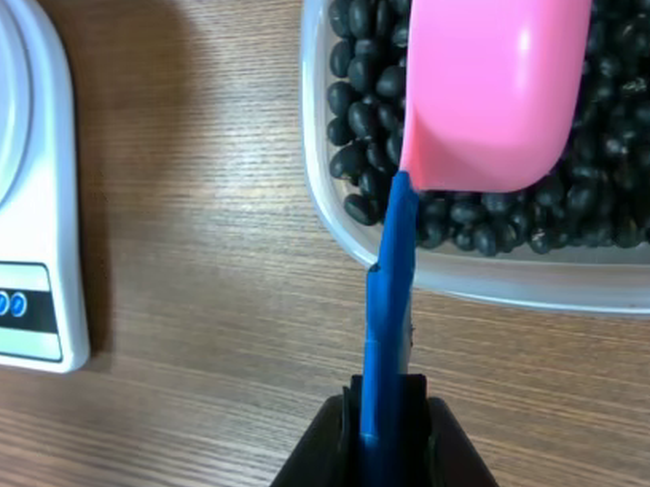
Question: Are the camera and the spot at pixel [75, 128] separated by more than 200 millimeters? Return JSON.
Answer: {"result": true}

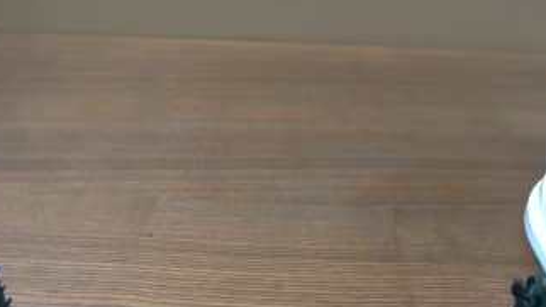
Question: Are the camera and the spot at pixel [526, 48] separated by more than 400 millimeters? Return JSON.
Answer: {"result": true}

